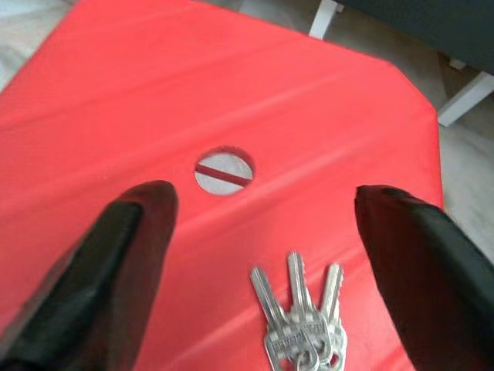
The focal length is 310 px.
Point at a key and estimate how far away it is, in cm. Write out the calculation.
Location: (304, 313)
Opposite edges: (290, 315), (314, 305)
Size in pixels = sqrt((314 - 290)**2 + (315 - 305)**2) = 26 px
Physical size ~ 1.1 cm
Distance = focal length * physical size / size in pixels = 310 * 1.1 / 26 = 13.1 cm
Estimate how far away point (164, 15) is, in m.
0.203
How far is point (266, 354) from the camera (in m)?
0.122
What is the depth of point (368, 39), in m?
0.918
